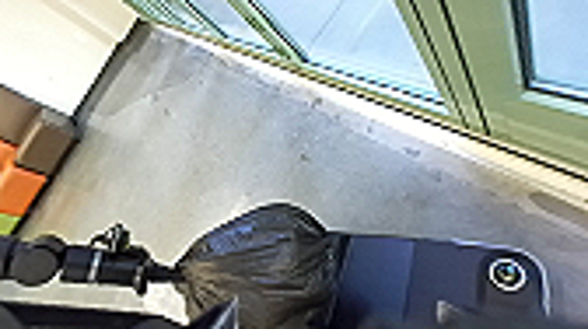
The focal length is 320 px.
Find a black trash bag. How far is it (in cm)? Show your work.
Position in the image: (260, 260)
Endpoints: (180, 266), (337, 266)
Span in the image = 337 − 180 = 157 px
Real span ≈ 30.7 cm
Distance from the camera = focal length × real span ÷ span in the image = 320 × 30.7 ÷ 157 = 62.6 cm
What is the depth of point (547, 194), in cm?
78.6
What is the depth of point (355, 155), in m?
1.166
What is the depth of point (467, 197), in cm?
89.6
